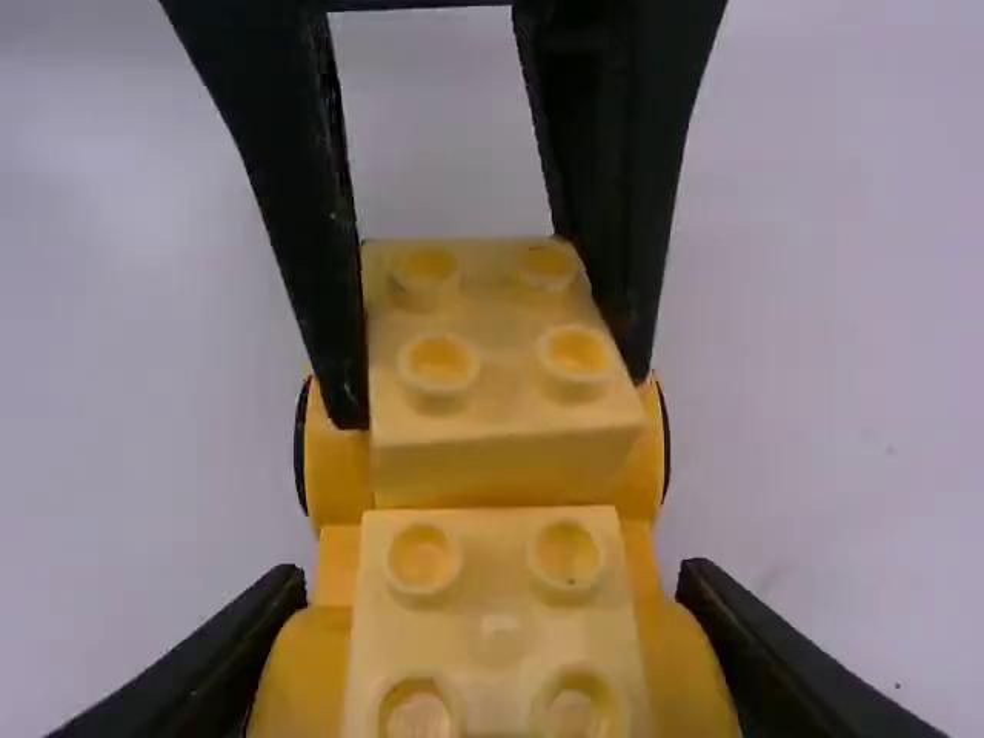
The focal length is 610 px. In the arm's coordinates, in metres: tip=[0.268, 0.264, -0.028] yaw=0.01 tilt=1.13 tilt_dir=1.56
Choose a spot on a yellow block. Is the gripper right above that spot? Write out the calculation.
Yellow block: at (340, 538)
Going straight down, the gripper lands at: (498, 597)
Gap right in the picture ≈ -0.024 m
Gap up in the picture ≈ 0.005 m
Picture right, in the arm's axes = (cos(yaw), sin(yaw)) = (cos(0.01), sin(0.01)) = (1.000, 0.010)
Picture up, in the arm's axes = (-sin(yaw), cos(yaw)) = (-0.010, 1.000)
Move = gap right × picture right + gap up × picture up = -0.024 × (1.000, 0.010) + 0.005 × (-0.010, 1.000) = (-0.024, 0.005) m
Target = tip + move = (0.268, 0.264) + (-0.024, 0.005) = (0.244, 0.269) m
Distance to move = √((-0.024)² + 0.005²) = 0.025 m
Lined up (within 0.02 m)? 0.025 ≥ 0.02, so no
